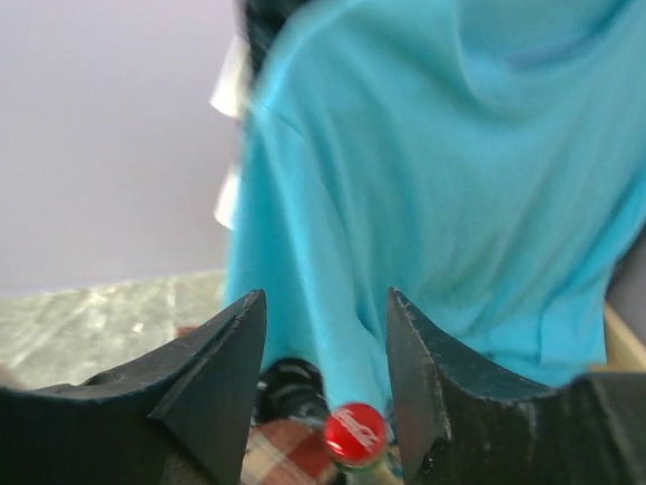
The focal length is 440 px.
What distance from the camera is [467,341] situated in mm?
463

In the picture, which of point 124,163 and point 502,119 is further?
point 124,163

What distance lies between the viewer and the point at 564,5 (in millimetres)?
241

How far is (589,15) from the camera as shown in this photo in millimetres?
254

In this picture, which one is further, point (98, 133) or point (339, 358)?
point (98, 133)

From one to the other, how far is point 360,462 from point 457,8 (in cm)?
20.7

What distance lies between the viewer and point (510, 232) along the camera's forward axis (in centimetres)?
35.2

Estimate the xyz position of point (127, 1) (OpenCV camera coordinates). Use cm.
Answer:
(-18.8, -23.2, 42.6)

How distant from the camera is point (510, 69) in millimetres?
243

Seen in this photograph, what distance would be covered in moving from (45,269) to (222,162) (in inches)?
13.23

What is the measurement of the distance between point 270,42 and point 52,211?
20.28 inches

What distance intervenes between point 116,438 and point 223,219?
0.327 m

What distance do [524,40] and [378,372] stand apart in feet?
0.742

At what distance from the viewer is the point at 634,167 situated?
36.5cm

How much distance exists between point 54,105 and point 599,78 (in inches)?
20.71

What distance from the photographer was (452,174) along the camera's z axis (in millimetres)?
267

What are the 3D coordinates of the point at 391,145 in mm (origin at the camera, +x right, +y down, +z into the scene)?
(36, -51, 231)

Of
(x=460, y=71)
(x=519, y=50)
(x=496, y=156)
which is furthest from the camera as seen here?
(x=496, y=156)

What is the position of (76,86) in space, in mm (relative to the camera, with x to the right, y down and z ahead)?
(-266, -168, 479)

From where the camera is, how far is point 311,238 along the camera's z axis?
0.219m

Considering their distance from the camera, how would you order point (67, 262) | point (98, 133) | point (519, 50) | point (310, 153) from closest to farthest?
point (310, 153) → point (519, 50) → point (98, 133) → point (67, 262)

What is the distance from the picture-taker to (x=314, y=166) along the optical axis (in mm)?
203

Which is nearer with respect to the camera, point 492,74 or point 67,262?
point 492,74
